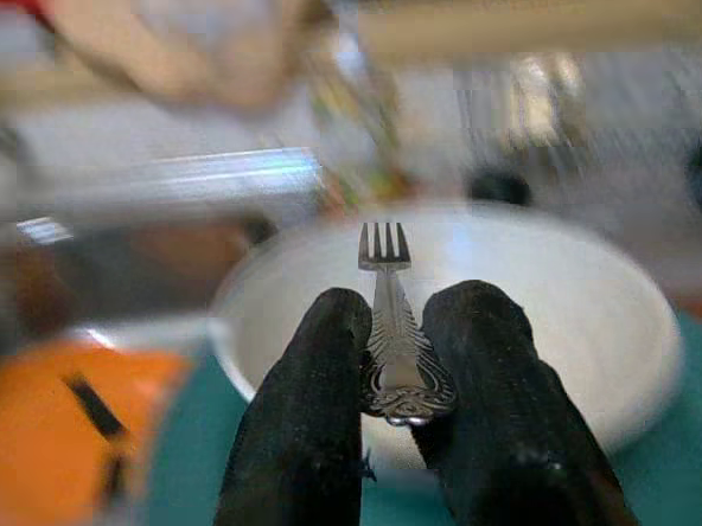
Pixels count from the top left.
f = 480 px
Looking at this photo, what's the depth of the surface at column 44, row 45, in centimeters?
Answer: 57.0 cm
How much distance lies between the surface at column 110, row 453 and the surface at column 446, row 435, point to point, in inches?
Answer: 15.8 in
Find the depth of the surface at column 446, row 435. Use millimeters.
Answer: 72 mm
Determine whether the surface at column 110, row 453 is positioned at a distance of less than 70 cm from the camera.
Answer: Yes
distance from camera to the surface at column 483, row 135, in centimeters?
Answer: 53.0 cm
